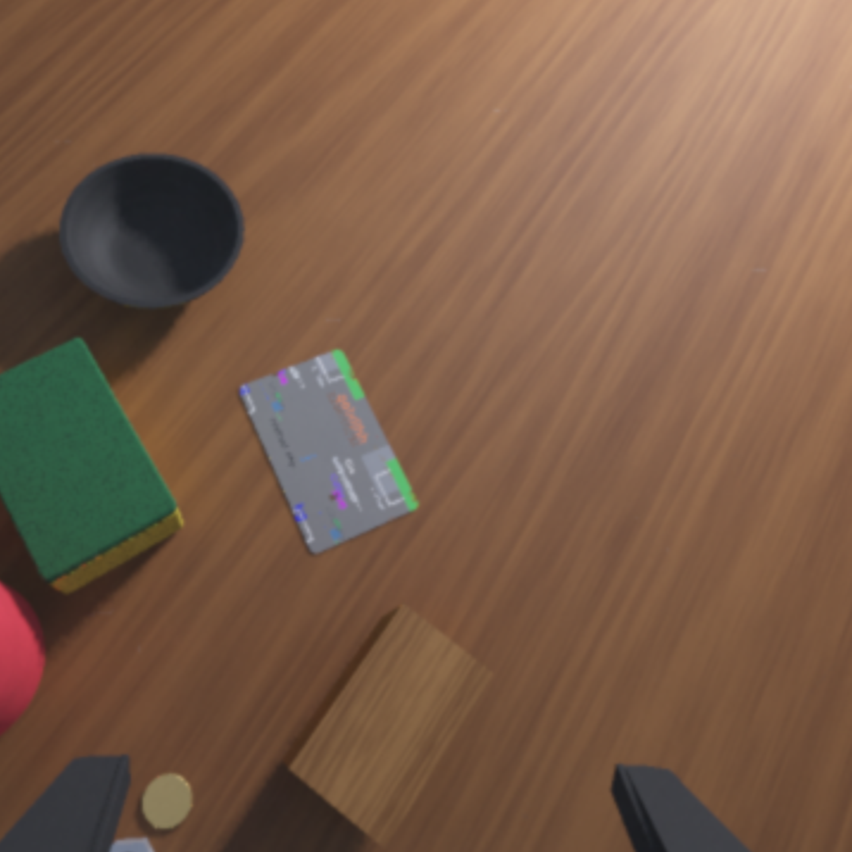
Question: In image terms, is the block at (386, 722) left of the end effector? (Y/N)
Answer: N

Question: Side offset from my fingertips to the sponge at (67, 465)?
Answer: It's 11.1 centimeters to the left.

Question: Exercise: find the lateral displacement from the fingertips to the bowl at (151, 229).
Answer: It comes to 9.7 centimeters to the left.

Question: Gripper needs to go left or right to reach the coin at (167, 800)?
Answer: Should be left.

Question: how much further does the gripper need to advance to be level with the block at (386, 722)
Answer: Approx. 12.0 centimeters.

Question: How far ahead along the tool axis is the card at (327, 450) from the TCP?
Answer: The card at (327, 450): 23.3 centimeters.

